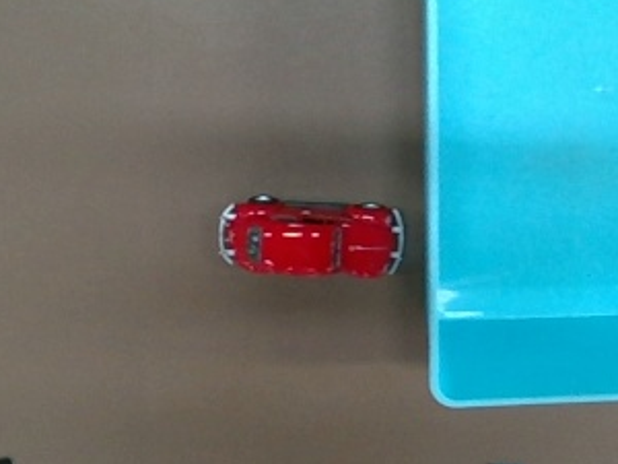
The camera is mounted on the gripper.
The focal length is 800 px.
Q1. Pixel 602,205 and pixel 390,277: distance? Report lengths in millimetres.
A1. 144 millimetres.

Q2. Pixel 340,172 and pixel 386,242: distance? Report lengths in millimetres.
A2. 56 millimetres.

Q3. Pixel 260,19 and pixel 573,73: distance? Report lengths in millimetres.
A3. 197 millimetres.

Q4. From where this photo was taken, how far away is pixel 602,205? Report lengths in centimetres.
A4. 51.1 centimetres.

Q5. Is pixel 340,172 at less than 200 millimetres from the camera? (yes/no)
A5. No.

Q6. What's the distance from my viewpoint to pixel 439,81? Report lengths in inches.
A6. 19.4 inches.

